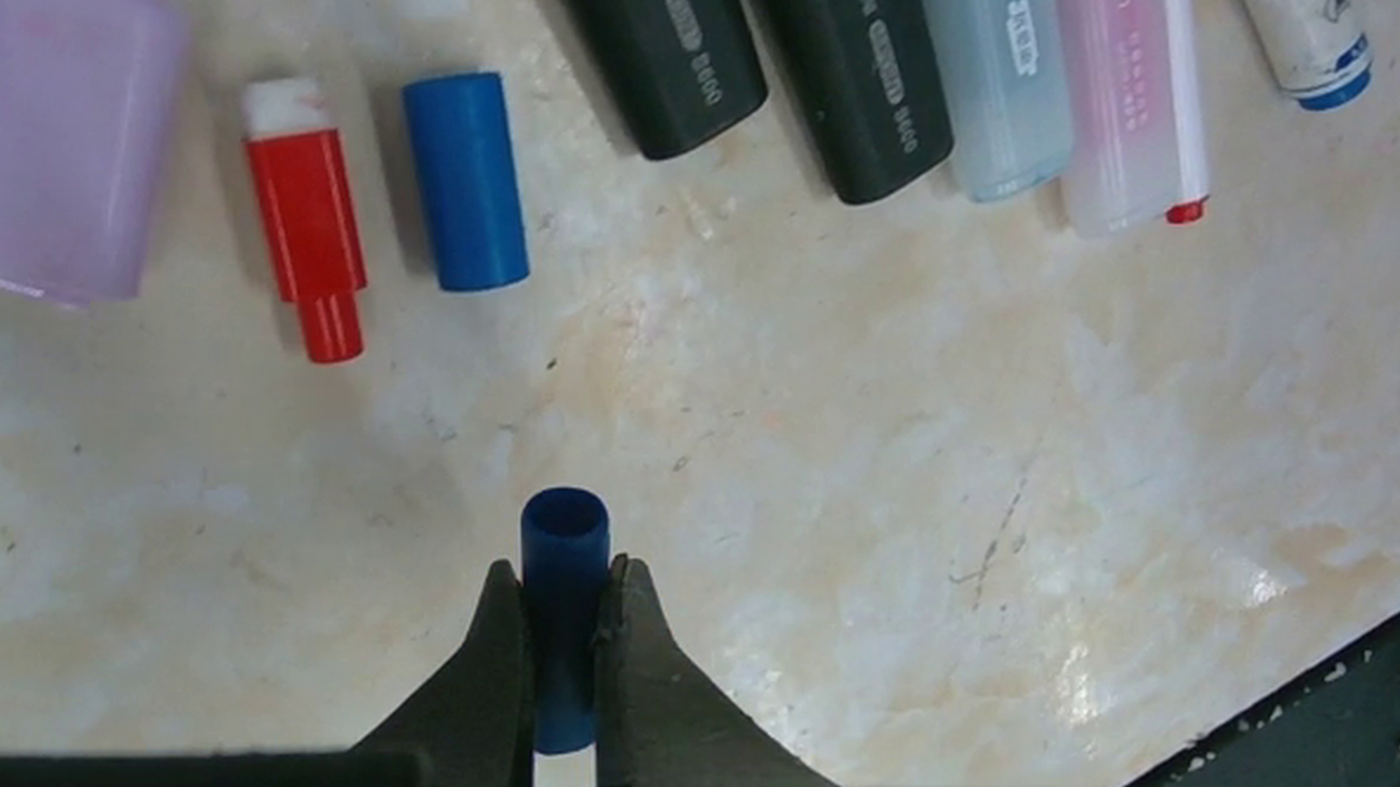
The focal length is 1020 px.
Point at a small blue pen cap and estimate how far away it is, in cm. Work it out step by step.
Pixel: (460, 135)
Edges: (450, 75), (485, 289)
Apparent span = √((485 − 450)² + (289 − 75)²) = 217 px
Physical span ≈ 3.1 cm
Depth = focal length × physical span ÷ apparent span = 1020 × 3.1 ÷ 217 = 14.6 cm
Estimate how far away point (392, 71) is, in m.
0.15
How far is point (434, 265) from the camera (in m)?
0.17
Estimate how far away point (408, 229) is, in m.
0.16
